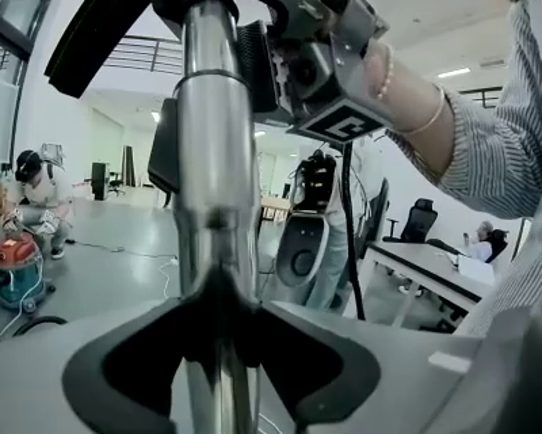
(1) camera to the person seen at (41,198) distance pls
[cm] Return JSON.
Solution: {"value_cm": 99.9}
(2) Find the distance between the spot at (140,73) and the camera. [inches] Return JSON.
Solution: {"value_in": 120.6}
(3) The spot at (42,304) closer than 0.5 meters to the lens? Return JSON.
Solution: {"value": false}
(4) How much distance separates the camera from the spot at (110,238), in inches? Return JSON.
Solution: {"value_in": 78.4}
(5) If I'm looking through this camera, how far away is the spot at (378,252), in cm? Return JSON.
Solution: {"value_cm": 99.9}
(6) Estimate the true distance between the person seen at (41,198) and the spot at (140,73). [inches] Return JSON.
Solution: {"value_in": 143.1}
